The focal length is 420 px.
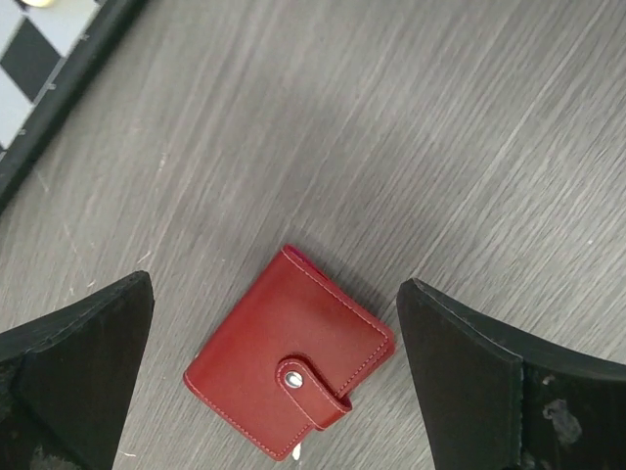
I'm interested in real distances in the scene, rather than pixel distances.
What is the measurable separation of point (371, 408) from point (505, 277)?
0.330ft

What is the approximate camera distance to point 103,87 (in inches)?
9.68

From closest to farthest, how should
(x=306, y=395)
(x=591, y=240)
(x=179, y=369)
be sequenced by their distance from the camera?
1. (x=591, y=240)
2. (x=306, y=395)
3. (x=179, y=369)

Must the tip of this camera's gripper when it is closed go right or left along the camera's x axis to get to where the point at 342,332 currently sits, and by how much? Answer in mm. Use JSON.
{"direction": "right", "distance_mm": 29}

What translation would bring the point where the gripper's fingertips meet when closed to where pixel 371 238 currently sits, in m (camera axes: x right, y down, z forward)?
(0.043, -0.016, 0.073)

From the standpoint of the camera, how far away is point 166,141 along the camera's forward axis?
24.1cm

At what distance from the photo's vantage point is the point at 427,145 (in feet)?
0.681

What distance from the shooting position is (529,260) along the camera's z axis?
0.671 feet

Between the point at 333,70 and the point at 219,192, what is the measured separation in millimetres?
90

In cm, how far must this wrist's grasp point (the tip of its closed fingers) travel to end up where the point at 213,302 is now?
11.4

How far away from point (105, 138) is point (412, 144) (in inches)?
7.15

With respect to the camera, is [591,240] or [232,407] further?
[232,407]

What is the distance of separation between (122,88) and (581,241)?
0.254 metres

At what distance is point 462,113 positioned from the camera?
20.2 centimetres

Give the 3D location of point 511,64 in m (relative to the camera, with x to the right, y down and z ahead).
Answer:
(0.088, -0.076, 0.194)

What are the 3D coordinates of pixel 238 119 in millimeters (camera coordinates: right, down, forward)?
(-41, -63, 229)

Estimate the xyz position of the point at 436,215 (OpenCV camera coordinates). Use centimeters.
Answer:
(6.0, -0.9, 21.2)

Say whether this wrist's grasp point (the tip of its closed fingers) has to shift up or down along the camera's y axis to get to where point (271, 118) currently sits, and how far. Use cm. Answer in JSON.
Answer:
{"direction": "up", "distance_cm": 7.9}

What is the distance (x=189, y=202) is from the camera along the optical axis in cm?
24.4

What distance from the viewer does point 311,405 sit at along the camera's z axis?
0.732ft

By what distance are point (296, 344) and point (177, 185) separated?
11.4 centimetres

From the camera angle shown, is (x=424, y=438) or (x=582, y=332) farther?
(x=424, y=438)

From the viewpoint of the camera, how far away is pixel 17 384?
70 mm

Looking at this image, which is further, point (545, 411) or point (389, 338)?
point (389, 338)

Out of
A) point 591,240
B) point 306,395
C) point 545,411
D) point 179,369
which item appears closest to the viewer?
point 545,411

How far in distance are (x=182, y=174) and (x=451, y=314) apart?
7.21 inches

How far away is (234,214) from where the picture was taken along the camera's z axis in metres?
0.238
